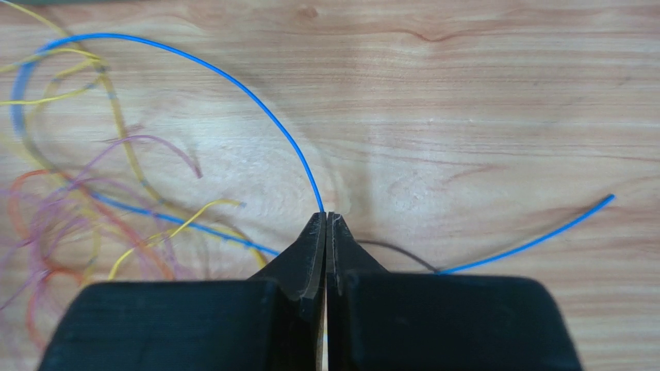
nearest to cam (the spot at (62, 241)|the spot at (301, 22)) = spot at (301, 22)
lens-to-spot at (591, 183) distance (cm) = 16.2
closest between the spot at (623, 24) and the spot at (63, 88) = spot at (623, 24)
